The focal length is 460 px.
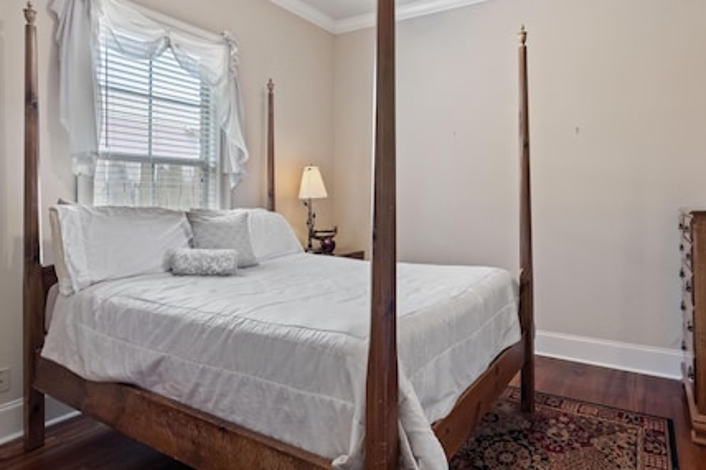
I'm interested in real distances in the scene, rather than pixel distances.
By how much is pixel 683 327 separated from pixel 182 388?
8.85 ft

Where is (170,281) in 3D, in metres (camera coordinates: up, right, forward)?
(-0.20, -0.83, 2.29)

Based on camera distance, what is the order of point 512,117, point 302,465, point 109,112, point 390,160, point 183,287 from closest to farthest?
point 390,160 → point 302,465 → point 183,287 → point 109,112 → point 512,117

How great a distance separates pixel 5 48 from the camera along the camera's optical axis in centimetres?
238

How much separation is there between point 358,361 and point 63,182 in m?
2.13

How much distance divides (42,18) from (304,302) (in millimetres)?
2077

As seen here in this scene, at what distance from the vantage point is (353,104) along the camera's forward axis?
4.29 m

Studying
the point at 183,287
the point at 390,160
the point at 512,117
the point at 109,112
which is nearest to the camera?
the point at 390,160

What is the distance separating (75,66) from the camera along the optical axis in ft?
8.41

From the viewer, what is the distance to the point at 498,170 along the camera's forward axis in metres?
3.42

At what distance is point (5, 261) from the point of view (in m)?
2.47

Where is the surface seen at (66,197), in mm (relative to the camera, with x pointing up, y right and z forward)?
(221, -1502, 2664)

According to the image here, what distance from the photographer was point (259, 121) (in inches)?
145

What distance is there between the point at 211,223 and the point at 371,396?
1896 mm

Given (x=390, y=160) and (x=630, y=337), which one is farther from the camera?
(x=630, y=337)

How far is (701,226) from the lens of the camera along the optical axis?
6.53 feet

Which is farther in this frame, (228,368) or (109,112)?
(109,112)

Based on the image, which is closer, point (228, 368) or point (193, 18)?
point (228, 368)

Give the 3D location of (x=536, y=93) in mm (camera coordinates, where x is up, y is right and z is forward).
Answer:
(1067, 1386, 3183)

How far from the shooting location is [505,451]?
2.11 metres

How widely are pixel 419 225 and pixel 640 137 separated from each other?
5.98ft

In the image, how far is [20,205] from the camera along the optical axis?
2486mm

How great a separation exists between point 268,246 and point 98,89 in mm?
1314
